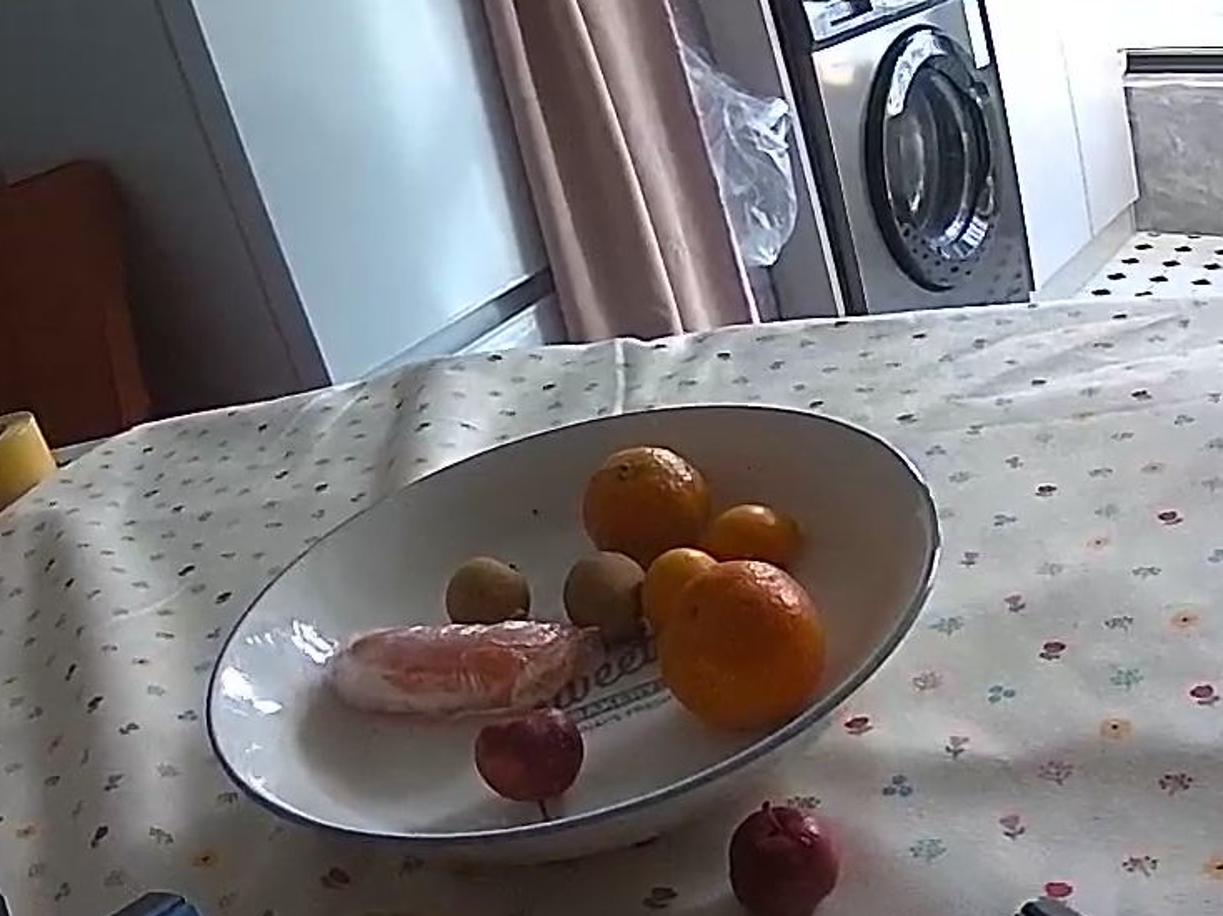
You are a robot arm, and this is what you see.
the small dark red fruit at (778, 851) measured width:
24 millimeters
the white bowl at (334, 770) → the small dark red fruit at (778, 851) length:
133 millimeters
